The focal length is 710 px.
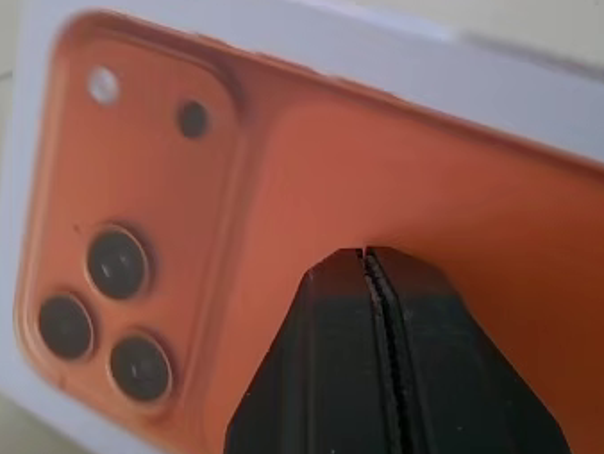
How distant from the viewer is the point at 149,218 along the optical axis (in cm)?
12.7

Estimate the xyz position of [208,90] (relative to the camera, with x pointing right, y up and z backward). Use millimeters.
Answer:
(-16, 23, -119)

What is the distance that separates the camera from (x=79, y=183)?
0.134 m

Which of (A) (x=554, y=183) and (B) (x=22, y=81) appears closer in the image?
(A) (x=554, y=183)

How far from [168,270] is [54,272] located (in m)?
0.028

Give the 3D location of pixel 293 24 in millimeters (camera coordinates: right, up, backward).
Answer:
(-1, 32, -111)

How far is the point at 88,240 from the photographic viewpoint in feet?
0.442

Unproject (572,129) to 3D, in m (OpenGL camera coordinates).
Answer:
(0.036, 0.013, -0.094)

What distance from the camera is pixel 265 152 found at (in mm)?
115

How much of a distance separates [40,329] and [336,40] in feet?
0.280

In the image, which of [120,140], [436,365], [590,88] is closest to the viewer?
[436,365]

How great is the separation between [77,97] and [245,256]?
0.151 ft

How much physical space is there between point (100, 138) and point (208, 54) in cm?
2.8

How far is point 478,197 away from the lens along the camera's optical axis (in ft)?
0.329

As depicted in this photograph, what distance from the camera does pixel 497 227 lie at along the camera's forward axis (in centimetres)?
9.9

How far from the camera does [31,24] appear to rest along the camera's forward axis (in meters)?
0.132

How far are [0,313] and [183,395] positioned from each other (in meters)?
0.046

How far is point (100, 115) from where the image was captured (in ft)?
0.428

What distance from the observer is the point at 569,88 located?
0.093m

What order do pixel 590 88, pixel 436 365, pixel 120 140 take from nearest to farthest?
pixel 436 365
pixel 590 88
pixel 120 140

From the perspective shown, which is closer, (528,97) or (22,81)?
(528,97)
